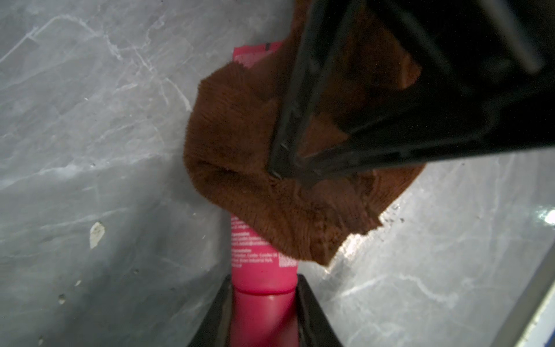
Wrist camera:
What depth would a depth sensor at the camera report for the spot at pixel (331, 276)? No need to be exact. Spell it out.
ten centimetres
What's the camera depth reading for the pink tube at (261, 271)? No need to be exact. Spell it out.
nine centimetres
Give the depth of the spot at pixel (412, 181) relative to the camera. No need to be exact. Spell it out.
ten centimetres
